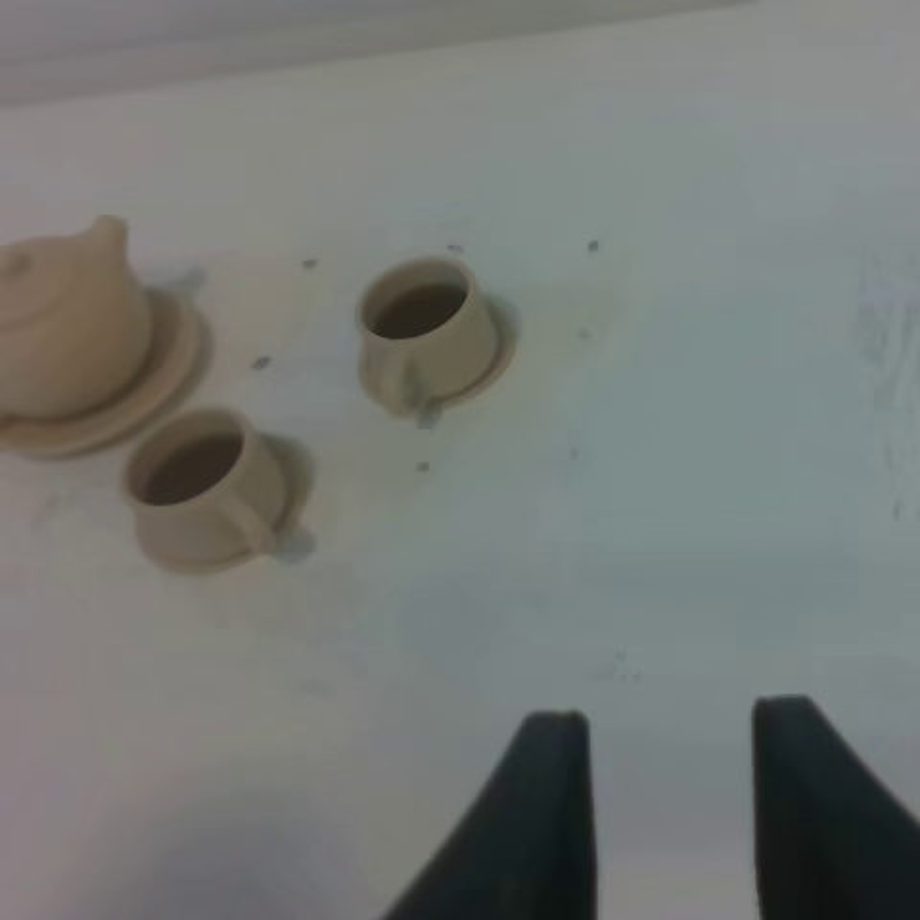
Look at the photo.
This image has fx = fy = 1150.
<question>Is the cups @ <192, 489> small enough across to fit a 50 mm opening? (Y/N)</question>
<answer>N</answer>
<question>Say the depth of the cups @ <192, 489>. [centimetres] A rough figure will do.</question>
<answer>49 cm.</answer>
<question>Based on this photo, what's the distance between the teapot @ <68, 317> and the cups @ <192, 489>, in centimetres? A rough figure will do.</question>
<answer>They're about 11 cm apart.</answer>
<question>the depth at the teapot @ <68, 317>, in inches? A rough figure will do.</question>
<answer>Looks like 21 in.</answer>
